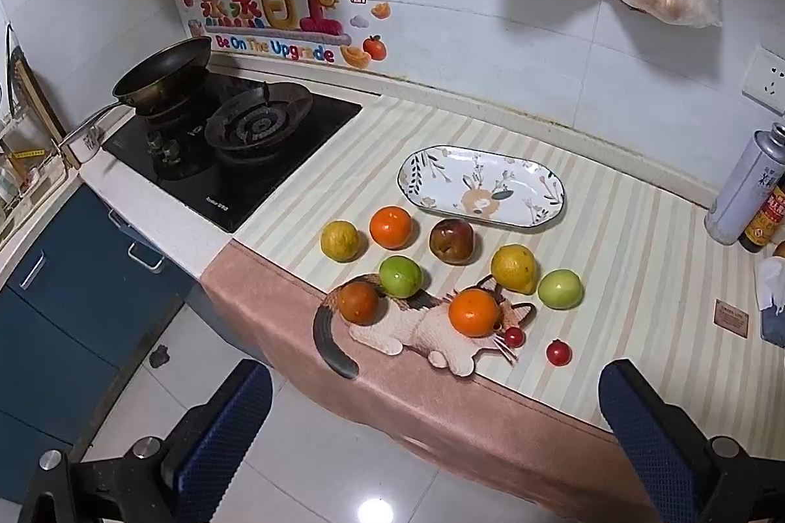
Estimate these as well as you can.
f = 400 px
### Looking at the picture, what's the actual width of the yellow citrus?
73 millimetres

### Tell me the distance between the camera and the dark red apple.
556 millimetres

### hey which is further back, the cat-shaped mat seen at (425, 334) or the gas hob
the gas hob

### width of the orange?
64 millimetres

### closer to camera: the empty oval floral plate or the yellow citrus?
the yellow citrus

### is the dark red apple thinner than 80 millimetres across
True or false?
true

